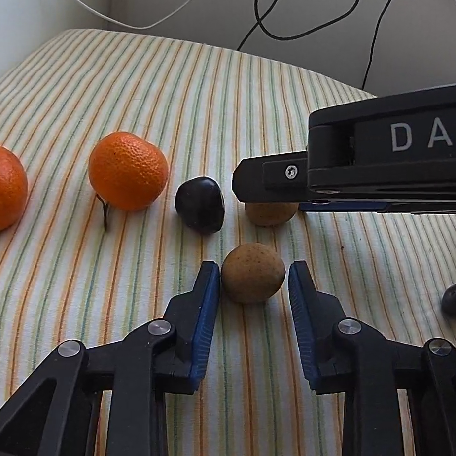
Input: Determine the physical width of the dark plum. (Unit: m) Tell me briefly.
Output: Around 0.021 m across.
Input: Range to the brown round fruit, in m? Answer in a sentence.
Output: It's about 0.110 m away.
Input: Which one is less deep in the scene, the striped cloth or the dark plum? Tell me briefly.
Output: Looks like the dark plum.
